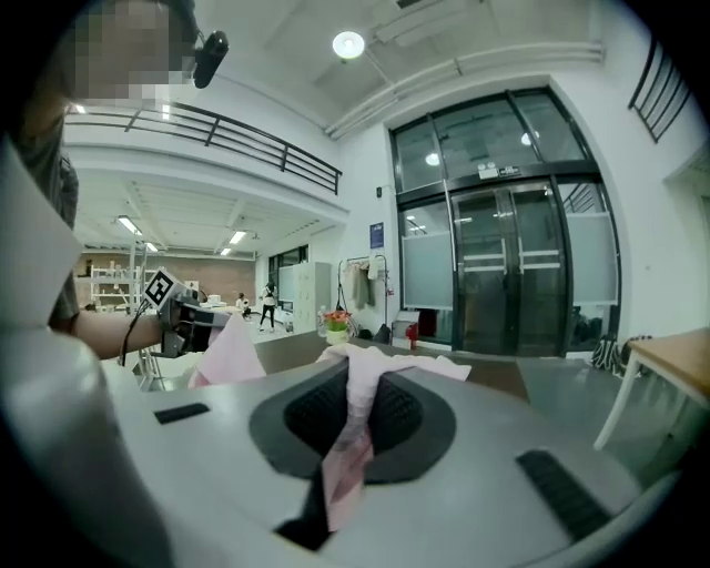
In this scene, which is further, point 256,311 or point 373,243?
point 256,311

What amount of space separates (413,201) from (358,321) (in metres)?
2.425

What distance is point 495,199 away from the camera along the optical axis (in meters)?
1.895

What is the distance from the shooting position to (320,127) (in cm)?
317.8

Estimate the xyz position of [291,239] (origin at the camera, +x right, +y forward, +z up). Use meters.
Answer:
(-2.021, 4.847, 1.172)

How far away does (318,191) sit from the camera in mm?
2747

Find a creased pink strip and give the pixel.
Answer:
(358, 417)

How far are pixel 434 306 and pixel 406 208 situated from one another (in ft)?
6.022

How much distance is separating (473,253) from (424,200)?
4.022 feet

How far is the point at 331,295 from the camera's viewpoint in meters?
3.673

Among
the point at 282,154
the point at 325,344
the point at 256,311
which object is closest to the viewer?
the point at 325,344

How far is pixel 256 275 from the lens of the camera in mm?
6343

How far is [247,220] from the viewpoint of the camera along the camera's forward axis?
3.375m

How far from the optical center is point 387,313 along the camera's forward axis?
8.668ft

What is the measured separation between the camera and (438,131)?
7.911ft

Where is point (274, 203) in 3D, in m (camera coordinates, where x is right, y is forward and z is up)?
(-1.272, 2.298, 1.135)

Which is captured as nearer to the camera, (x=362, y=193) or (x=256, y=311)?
(x=362, y=193)

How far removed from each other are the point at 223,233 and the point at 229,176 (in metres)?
2.899
